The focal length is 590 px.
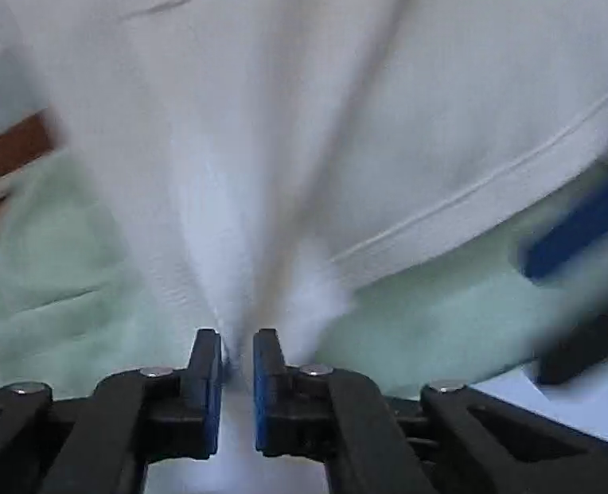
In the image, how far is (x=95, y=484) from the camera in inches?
2.71

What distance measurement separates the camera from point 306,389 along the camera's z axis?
0.356ft

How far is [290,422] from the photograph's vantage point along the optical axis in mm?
101

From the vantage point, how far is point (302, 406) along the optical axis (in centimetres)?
10.4

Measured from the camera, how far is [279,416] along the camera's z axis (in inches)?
4.00
